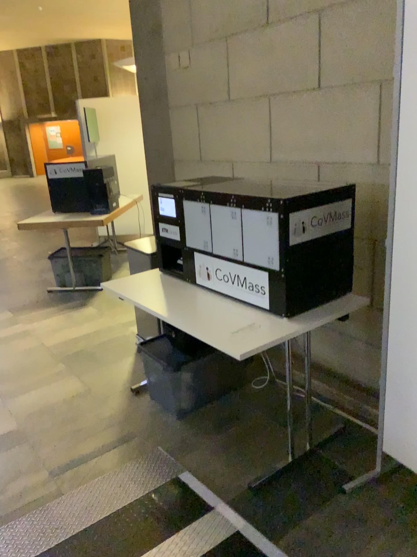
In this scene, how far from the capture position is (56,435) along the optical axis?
245 centimetres

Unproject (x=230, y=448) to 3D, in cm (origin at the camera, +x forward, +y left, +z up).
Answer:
(226, -11, -86)

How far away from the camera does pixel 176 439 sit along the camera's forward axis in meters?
2.35

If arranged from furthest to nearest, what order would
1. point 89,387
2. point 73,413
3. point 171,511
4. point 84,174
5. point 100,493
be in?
point 84,174 > point 89,387 > point 73,413 > point 100,493 > point 171,511

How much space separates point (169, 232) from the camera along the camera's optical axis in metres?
2.57

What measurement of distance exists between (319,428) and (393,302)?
0.90 m

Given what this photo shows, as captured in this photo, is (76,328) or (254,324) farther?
(76,328)

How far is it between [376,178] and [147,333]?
163cm

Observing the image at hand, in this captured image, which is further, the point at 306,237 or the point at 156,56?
the point at 156,56

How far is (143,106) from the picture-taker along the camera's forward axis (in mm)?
3744

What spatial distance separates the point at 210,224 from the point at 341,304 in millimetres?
716

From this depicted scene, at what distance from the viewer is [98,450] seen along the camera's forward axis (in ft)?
7.58

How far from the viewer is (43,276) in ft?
16.2

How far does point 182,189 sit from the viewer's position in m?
2.36

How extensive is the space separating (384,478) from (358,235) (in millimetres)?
1167

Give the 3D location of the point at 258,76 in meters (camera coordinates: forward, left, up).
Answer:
(2.86, -0.32, 1.21)

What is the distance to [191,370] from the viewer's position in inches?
99.6

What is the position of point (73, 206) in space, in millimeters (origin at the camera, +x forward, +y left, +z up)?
(4926, 1425, 699)

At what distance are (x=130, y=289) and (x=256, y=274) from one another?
741mm

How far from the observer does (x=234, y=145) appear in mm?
3195

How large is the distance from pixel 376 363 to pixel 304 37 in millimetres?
1839

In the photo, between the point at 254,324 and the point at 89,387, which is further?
the point at 89,387

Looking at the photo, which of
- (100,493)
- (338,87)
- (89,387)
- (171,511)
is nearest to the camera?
(171,511)
